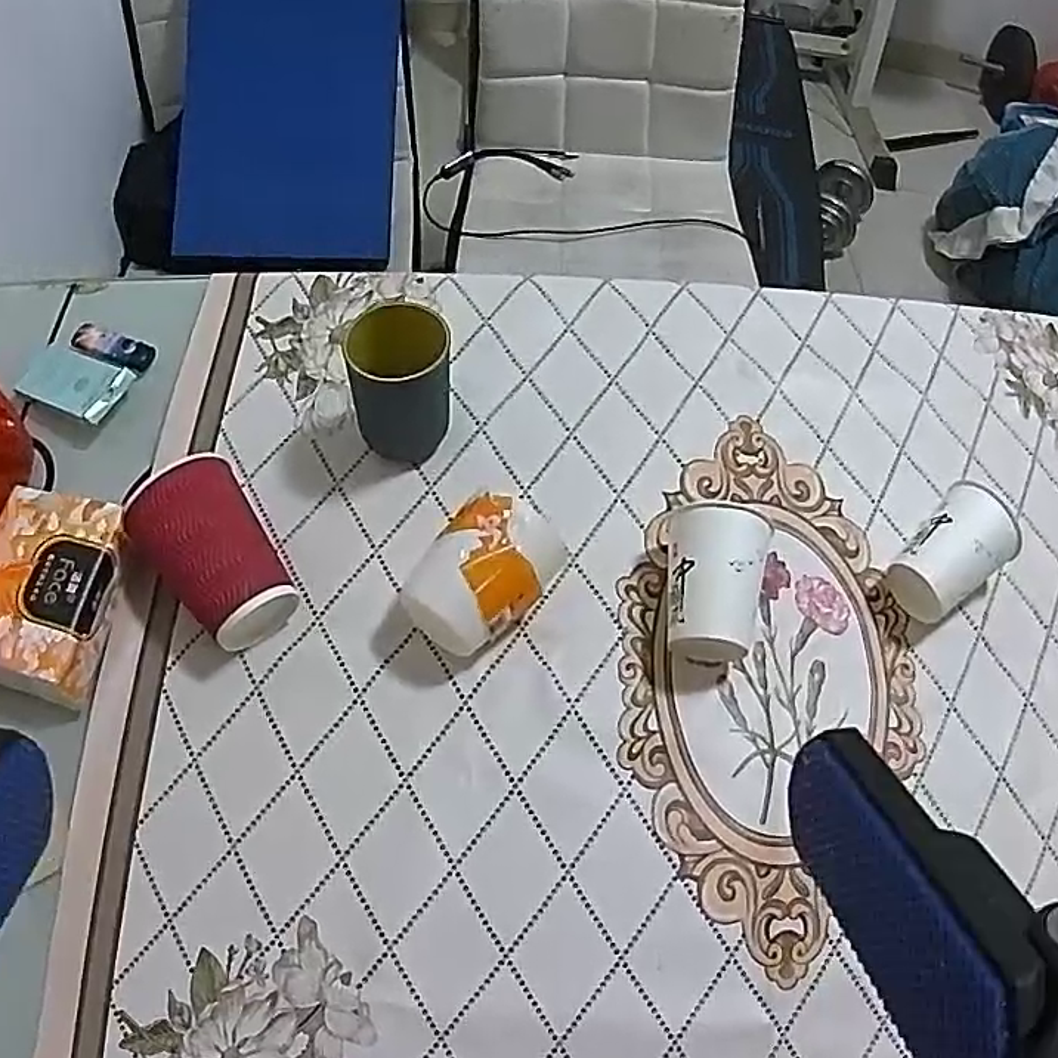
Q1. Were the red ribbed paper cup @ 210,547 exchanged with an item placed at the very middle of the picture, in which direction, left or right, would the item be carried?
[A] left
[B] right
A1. A

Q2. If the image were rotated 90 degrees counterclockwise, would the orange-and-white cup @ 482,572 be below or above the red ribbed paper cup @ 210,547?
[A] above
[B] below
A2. A

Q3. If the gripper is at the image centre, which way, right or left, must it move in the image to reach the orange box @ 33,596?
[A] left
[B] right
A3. A

